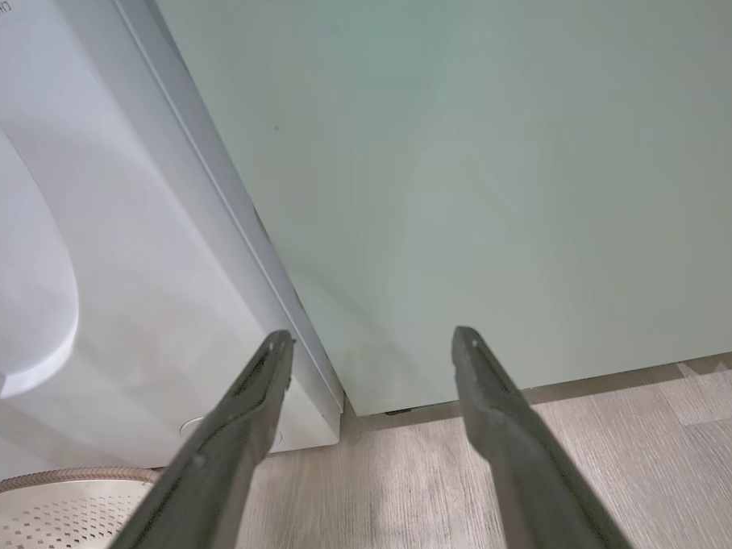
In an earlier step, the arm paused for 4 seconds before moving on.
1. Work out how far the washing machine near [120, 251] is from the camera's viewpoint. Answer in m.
About 0.253m.
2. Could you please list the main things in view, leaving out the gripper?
White appliance, pale green panel, perforated basket, wood-look floor
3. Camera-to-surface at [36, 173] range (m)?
It's about 0.212m away.
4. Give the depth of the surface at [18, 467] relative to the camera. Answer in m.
It's 0.493m away.
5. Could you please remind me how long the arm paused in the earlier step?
4 seconds
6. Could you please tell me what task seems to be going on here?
Possibly doing laundry
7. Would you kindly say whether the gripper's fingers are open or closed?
The gripper's fingers are open, with nothing between them.
